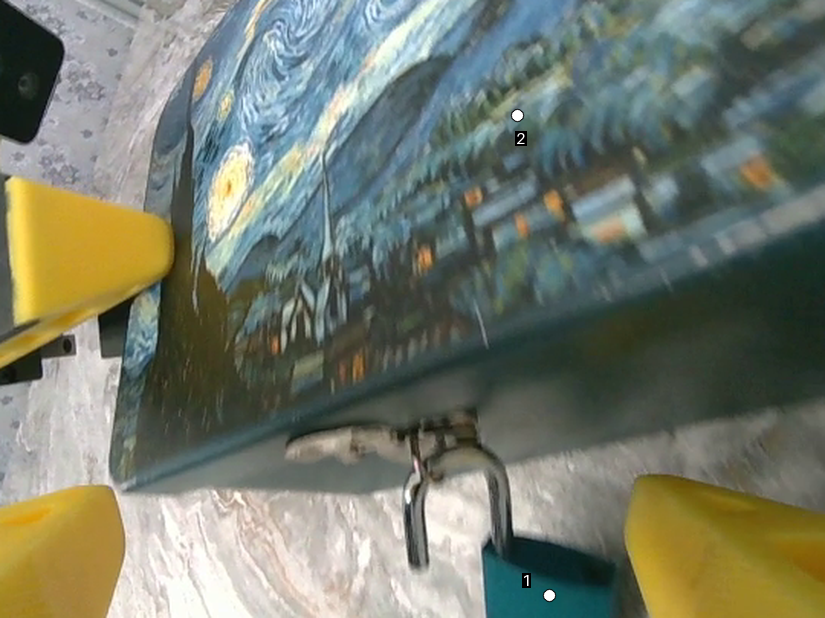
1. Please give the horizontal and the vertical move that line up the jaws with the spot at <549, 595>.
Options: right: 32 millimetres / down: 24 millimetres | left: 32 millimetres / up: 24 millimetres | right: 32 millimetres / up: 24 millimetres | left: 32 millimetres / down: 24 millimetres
right: 32 millimetres / down: 24 millimetres
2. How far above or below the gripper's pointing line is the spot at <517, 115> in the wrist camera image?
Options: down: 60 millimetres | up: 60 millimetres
up: 60 millimetres
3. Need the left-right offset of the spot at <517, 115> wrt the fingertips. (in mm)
Right: 17 millimetres
